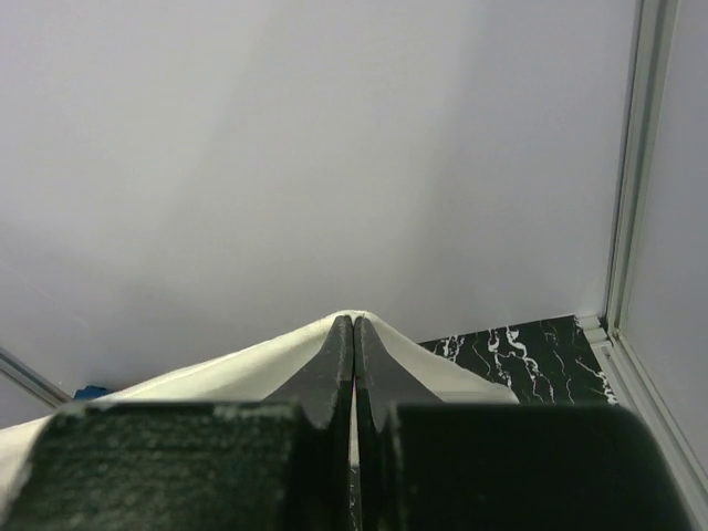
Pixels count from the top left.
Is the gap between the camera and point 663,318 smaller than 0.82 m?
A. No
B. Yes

B

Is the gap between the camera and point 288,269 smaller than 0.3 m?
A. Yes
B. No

B

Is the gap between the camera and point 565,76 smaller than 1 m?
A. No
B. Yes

B

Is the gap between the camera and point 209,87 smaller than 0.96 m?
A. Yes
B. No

A

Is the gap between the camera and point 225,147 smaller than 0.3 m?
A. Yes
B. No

B

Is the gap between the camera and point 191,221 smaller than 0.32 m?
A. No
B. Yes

A

